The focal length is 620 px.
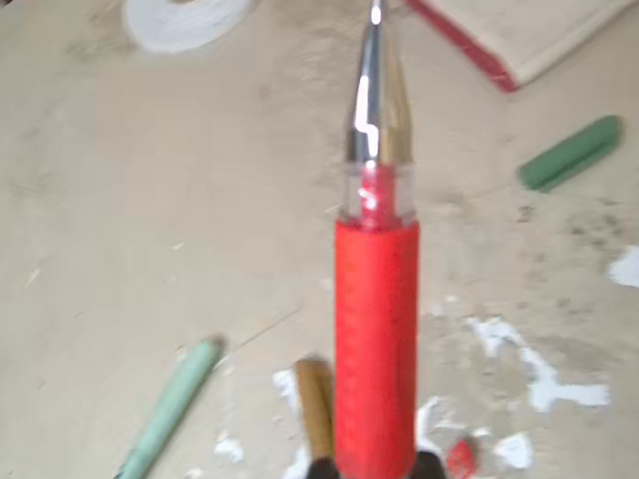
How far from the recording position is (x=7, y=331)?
0.403 m

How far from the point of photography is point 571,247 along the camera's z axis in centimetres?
30.6

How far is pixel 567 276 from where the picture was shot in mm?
301

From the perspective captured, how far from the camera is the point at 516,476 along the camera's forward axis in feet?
0.905

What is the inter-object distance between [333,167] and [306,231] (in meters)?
0.041

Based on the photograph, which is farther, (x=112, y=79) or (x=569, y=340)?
(x=112, y=79)

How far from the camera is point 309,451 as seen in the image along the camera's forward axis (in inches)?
11.68

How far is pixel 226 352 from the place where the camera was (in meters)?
0.347

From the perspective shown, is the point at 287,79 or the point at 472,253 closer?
the point at 472,253

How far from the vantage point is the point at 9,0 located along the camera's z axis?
2.028 ft

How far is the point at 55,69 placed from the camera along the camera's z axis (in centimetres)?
50.5

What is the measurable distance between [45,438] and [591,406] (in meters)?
0.284

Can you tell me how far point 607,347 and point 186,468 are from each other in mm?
210

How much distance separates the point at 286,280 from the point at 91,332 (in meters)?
0.123

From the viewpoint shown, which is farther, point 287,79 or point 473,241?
point 287,79

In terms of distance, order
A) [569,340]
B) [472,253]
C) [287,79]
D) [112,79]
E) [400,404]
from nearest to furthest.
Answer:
[400,404], [569,340], [472,253], [287,79], [112,79]

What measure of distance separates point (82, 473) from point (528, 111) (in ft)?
0.992

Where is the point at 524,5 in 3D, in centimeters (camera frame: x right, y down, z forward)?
(12.8, -13.6, 36.1)

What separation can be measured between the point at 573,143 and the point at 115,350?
0.908 ft

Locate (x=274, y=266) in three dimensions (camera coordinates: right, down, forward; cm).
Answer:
(-2.4, 1.2, 35.9)

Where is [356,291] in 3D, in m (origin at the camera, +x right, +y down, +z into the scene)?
(0.005, 0.005, 0.074)

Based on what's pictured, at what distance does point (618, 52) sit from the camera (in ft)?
1.121

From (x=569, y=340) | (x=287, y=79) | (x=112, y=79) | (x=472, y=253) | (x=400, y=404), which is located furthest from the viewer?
(x=112, y=79)
